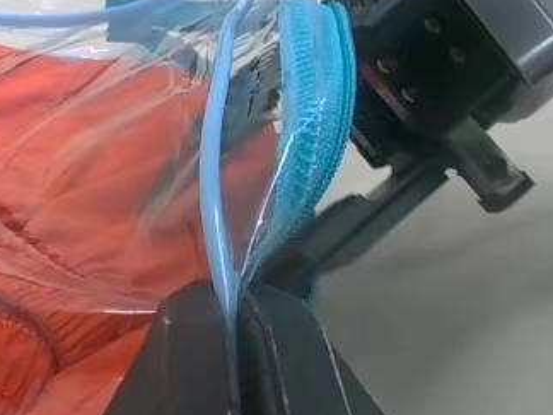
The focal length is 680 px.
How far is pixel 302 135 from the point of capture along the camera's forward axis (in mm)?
107

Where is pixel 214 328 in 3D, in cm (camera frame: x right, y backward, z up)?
(-0.7, -7.6, -1.4)

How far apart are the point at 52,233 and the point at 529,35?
0.356 feet

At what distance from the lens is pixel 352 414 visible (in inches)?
2.64

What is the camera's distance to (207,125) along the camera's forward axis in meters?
0.12

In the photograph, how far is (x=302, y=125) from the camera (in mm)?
108

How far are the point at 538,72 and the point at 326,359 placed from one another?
10.7 centimetres

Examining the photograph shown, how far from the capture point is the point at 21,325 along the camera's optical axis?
11.4 centimetres

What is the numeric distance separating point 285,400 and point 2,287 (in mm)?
73

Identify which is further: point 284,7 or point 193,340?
point 284,7

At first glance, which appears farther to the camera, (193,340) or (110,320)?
(110,320)

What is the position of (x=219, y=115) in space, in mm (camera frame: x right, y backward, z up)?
(-10, -121, 16)

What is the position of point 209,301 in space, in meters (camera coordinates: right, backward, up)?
(-0.008, -0.082, -0.012)

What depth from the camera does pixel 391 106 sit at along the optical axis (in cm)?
17.8

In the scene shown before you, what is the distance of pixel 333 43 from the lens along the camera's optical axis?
4.95 inches

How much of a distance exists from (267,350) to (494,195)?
0.14 meters

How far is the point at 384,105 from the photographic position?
180mm

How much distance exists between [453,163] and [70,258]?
0.351 ft

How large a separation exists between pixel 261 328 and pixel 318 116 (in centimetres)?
4.4

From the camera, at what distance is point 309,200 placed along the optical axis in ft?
0.35
